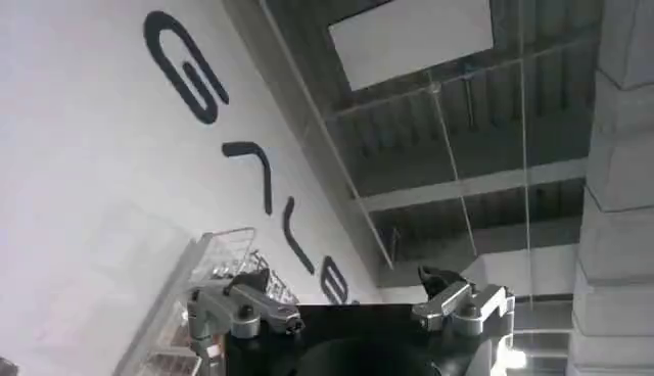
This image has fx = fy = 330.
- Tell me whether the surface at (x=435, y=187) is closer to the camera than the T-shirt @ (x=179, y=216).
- I can't find the T-shirt in this picture.
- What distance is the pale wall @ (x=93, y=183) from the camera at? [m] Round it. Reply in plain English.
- 0.8 m from the camera.
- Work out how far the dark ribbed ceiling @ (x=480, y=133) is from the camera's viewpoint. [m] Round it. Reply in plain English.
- Its depth is about 2.1 m.
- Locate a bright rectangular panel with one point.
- (x=415, y=41)
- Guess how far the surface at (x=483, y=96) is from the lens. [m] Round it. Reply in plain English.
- Estimated at 2.0 m.
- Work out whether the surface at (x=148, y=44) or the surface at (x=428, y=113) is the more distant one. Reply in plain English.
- The surface at (x=428, y=113) is further.
